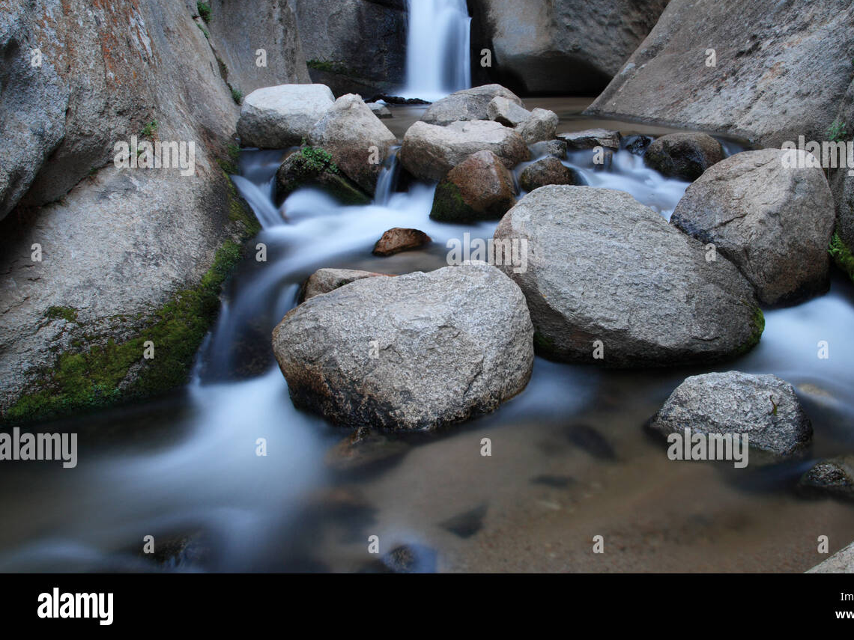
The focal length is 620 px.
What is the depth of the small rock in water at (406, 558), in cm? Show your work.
Edge pixels: (381, 558), (436, 558)
Actual size ~ 26.9 cm
Apparent size = 436 - 381 = 55 px
Depth = focal length * actual size / apparent size = 620 * 26.9 / 55 = 303.2 cm
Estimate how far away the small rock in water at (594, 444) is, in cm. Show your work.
Edge pixels: (566, 427), (617, 457)
Actual size ~ 37.3 cm
Apparent size = sqrt((617 - 566)**2 + (457 - 427)**2) = 59 px
Depth = focal length * actual size / apparent size = 620 * 37.3 / 59 = 392.0 cm
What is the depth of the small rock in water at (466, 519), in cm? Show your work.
Edge pixels: (440, 526), (487, 506)
Actual size ~ 26.7 cm
Apparent size = sqrt((487 - 440)**2 + (526 - 506)**2) = 51 px
Depth = focal length * actual size / apparent size = 620 * 26.7 / 51 = 324.6 cm
